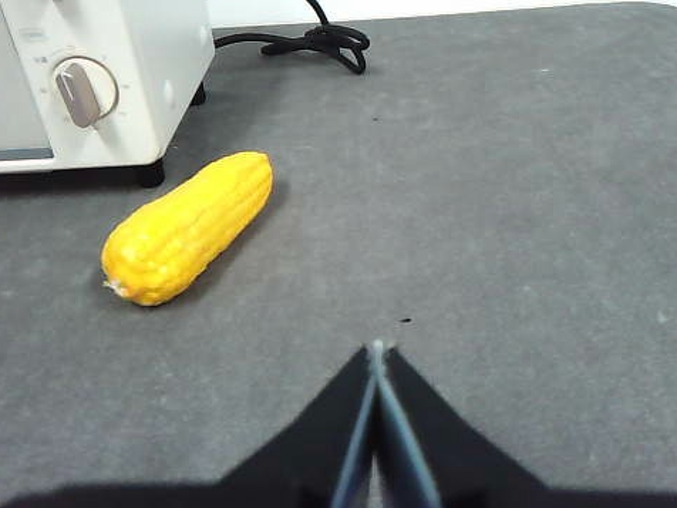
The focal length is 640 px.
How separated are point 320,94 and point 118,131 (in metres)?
0.214

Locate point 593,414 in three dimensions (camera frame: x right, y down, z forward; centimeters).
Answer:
(10.5, 6.6, 25.9)

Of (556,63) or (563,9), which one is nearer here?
(556,63)

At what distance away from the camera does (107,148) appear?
1.314 ft

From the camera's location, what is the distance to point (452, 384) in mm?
278

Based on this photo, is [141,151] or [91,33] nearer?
[91,33]

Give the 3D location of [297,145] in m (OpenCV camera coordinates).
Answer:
(-0.030, -0.081, 0.482)

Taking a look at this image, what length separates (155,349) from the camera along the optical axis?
0.312 meters

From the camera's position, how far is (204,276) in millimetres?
355

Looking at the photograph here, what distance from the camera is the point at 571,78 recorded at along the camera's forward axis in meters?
0.555

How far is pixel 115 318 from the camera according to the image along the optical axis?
0.333 m

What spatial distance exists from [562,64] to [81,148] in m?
0.423

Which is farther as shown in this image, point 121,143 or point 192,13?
point 192,13

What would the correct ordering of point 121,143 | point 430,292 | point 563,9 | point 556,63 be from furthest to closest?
point 563,9 > point 556,63 > point 121,143 > point 430,292

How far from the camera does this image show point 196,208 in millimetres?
344

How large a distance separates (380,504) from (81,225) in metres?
0.267

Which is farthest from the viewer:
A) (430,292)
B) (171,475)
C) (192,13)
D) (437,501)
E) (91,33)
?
(192,13)

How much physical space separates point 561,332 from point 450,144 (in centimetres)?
20.6

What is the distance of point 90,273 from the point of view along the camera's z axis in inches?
14.35

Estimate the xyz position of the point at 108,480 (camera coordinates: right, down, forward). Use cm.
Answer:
(-8.7, 8.6, 25.5)

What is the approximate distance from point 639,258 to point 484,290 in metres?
0.090

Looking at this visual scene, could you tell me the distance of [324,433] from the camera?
0.092 m

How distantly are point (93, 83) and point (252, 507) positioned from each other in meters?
0.366
